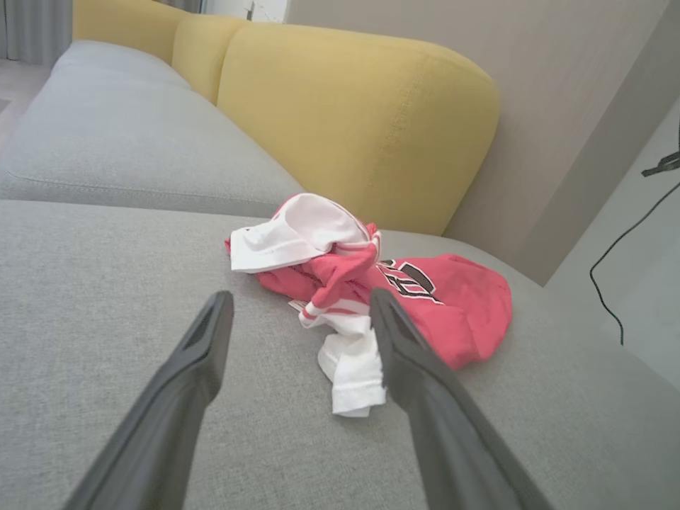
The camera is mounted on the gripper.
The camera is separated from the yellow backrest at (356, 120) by 714 mm.
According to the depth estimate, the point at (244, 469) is 173 mm from the camera.
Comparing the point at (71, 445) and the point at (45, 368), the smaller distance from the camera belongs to the point at (71, 445).
